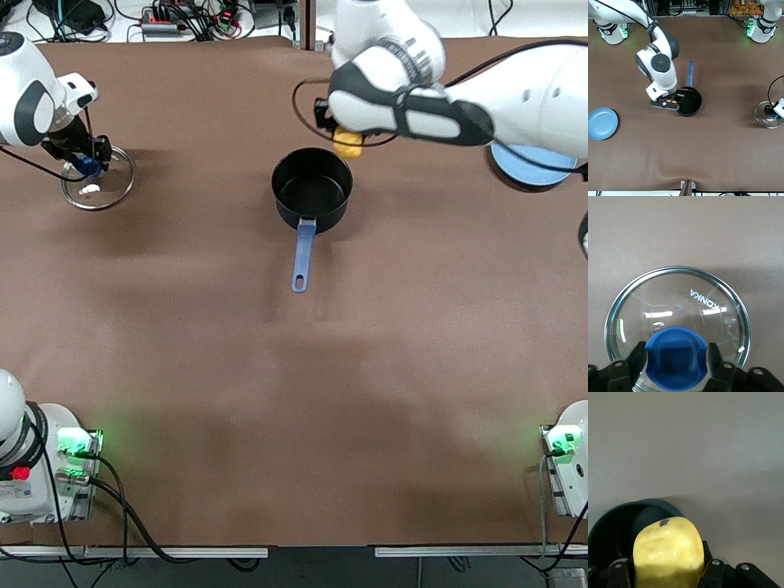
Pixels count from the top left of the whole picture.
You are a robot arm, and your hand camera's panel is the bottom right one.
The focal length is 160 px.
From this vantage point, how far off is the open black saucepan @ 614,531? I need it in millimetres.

297 mm or so.

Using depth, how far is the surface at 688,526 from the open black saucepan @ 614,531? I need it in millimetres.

Around 229 mm, point to point.

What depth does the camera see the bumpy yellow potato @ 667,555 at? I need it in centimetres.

Its depth is about 10.7 cm.

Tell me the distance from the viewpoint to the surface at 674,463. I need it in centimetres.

Estimated at 30.7 cm.

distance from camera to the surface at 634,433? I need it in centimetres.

Its depth is about 30.4 cm.

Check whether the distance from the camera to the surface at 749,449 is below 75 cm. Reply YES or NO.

YES

